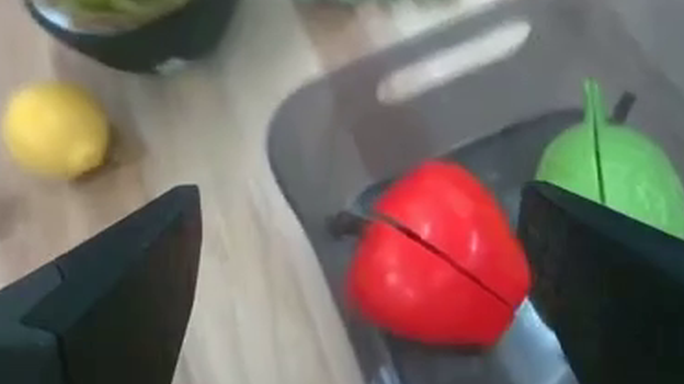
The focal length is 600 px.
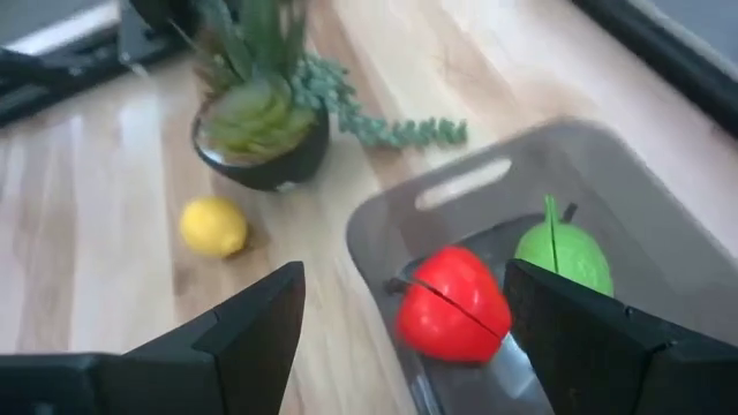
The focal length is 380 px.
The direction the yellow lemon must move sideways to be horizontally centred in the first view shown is right.
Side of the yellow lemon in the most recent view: left.
